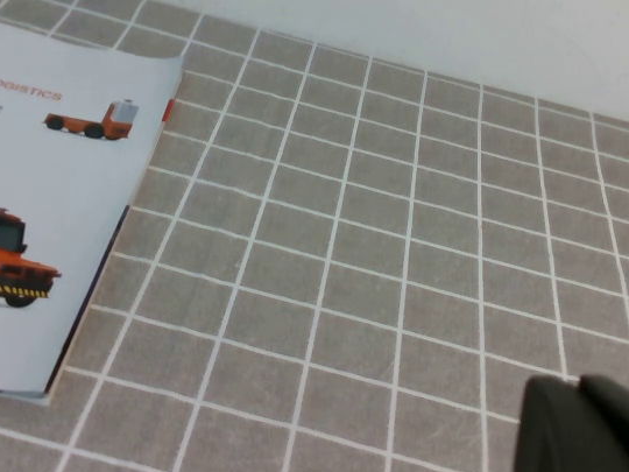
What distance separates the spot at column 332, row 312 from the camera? 39.8 cm.
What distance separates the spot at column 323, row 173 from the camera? About 48.1 cm.
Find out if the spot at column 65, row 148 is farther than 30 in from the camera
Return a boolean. False
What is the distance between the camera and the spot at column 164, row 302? 37.8 cm, roughly.
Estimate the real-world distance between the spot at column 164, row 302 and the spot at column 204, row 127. Roughly 15.7 cm in a straight line.
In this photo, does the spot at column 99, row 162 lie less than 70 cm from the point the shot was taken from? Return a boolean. True
